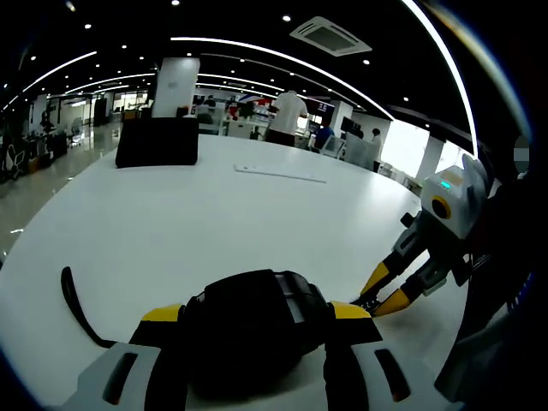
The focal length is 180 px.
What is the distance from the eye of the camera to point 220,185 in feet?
1.124

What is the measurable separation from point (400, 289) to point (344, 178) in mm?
575

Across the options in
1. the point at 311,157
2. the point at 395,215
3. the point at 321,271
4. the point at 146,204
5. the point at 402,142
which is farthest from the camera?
the point at 402,142

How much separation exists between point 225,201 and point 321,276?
18.8 cm

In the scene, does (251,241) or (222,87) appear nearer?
(251,241)

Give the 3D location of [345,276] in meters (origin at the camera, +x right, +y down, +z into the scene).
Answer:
(0.104, 0.076, 0.209)

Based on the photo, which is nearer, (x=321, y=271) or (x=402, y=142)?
(x=321, y=271)

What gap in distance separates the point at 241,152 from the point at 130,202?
0.434m

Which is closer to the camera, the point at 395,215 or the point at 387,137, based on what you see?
the point at 395,215

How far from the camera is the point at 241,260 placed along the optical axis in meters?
0.197

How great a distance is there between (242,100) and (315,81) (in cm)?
260.2

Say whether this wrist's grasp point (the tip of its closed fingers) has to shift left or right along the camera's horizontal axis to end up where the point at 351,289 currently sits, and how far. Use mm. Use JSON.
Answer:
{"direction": "right", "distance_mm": 101}

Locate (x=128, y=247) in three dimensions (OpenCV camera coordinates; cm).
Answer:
(-15.8, 3.5, 16.5)

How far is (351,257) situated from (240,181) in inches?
10.29

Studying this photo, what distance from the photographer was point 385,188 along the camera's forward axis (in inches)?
30.20

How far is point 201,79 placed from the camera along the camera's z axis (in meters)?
4.856

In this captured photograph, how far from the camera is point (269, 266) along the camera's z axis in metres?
0.198

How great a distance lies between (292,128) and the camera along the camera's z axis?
2.225 m

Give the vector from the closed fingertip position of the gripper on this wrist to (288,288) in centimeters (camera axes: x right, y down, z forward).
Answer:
(0.8, -2.3, -3.1)

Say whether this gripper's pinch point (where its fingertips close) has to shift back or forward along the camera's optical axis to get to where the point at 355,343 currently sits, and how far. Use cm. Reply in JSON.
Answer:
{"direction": "back", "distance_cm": 6.0}

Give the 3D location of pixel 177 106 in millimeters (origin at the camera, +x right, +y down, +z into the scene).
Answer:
(-2301, -2908, 3758)

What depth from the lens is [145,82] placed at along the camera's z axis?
3494 mm

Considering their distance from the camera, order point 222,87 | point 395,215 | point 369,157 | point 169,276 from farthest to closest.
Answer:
point 222,87, point 369,157, point 395,215, point 169,276

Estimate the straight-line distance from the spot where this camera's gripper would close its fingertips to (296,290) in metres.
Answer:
0.040

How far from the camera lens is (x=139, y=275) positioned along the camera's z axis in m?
0.143

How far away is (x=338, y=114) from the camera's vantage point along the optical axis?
548.8 centimetres

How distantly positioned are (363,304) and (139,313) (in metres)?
0.225
